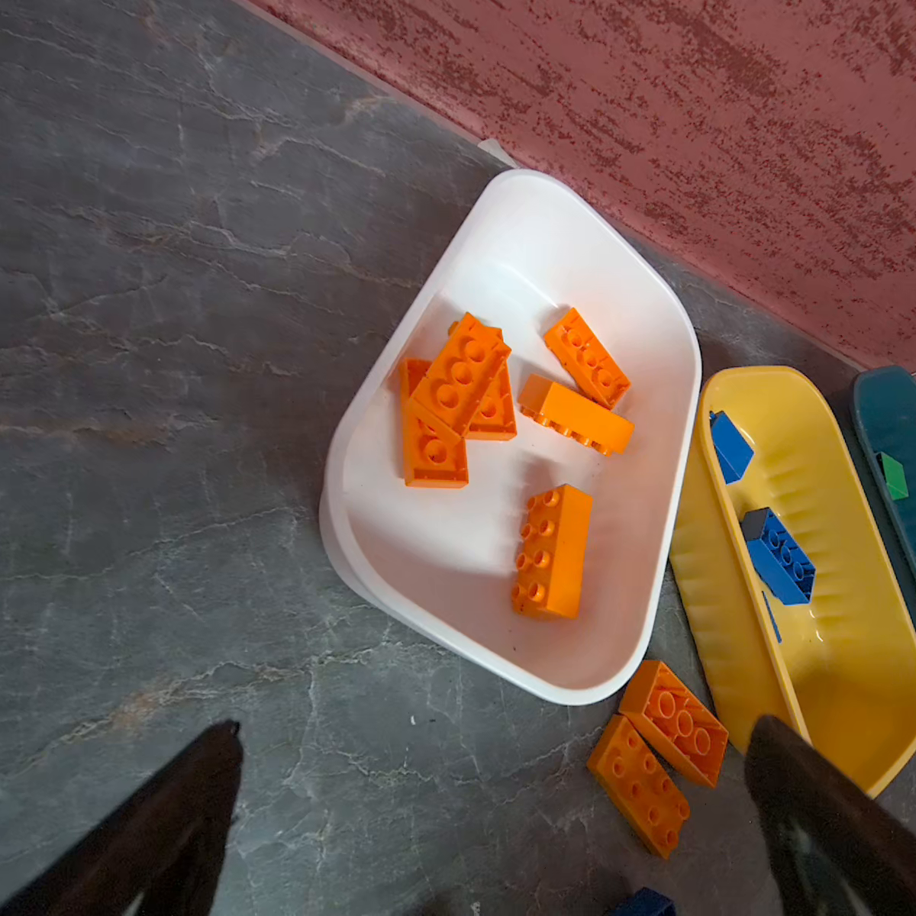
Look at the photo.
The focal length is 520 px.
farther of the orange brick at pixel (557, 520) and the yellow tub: yellow tub
